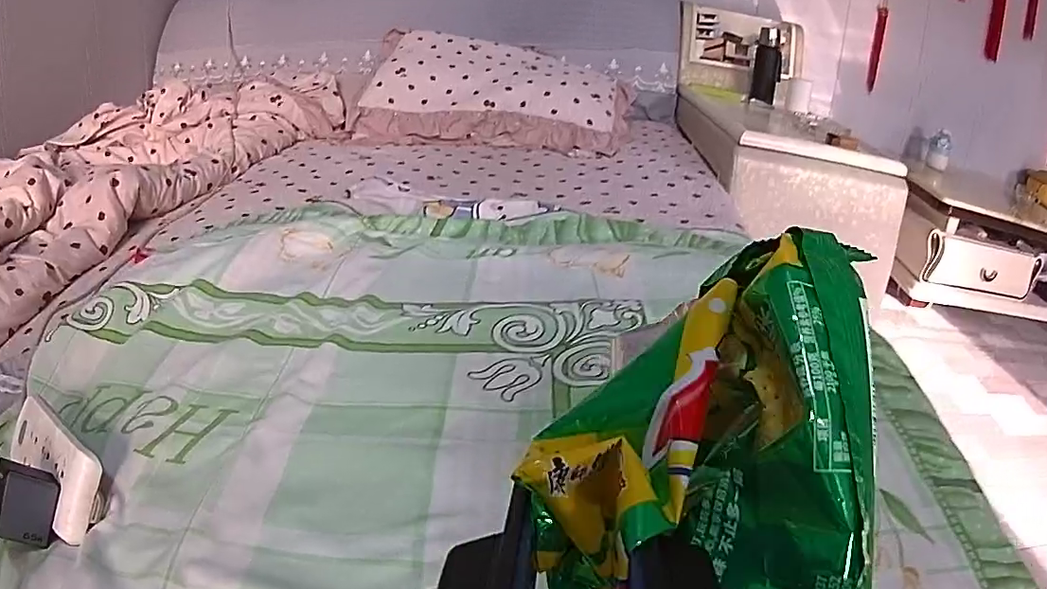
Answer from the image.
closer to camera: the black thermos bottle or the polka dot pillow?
The polka dot pillow

